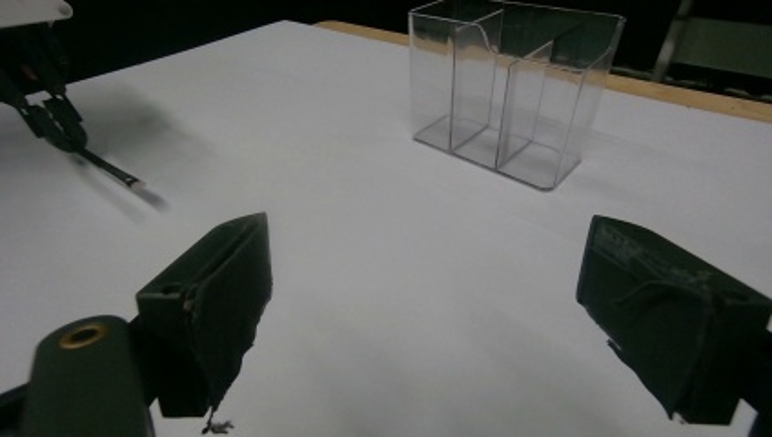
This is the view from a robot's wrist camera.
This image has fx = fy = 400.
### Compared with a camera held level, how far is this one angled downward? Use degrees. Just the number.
41

